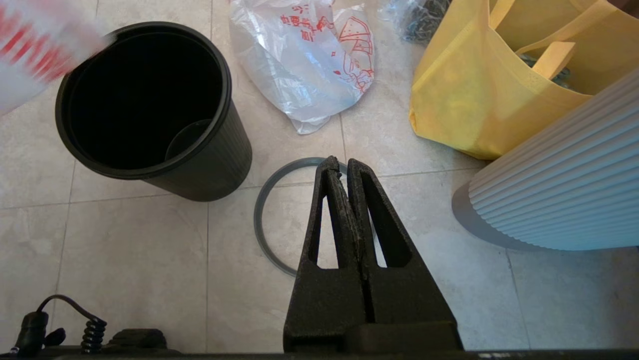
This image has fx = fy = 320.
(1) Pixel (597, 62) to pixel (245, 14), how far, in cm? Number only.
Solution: 56.7
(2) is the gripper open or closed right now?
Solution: the gripper is closed.
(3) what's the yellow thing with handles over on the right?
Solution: a yellow tote bag
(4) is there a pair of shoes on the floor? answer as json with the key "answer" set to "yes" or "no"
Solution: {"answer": "no"}
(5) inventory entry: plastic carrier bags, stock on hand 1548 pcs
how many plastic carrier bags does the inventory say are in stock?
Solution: the inventory lists 1548 pcs in stock.
